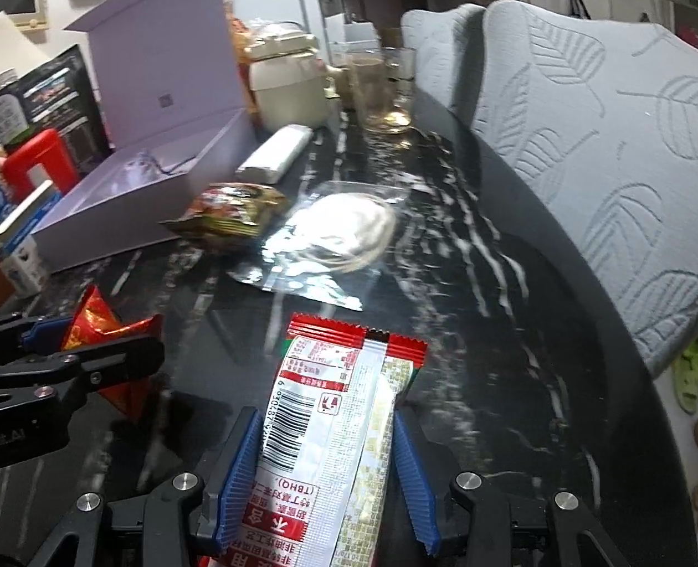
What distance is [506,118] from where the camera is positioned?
0.37 m

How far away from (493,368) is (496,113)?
38.7cm

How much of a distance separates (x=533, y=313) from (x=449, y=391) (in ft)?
0.24

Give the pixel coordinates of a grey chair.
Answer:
(639,168)

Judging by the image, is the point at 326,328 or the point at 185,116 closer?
the point at 326,328

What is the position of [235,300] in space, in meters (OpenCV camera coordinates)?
(-0.072, 0.010, 0.207)

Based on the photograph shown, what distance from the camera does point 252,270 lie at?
225 millimetres

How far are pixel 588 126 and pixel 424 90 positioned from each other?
0.50 metres

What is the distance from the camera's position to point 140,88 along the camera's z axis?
0.36 meters

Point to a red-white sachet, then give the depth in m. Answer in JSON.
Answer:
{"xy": [329, 445], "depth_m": 0.106}

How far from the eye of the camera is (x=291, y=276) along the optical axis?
0.703 feet

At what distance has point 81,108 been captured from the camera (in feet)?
1.17

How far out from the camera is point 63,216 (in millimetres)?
303

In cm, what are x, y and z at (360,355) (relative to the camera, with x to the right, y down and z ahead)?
(0.5, 2.8, 13.2)

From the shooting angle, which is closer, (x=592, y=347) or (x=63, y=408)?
(x=63, y=408)

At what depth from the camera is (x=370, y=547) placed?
8.3cm

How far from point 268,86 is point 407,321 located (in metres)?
0.36

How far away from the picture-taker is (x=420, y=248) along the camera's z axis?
0.22 meters

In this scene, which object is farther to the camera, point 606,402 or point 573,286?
point 573,286
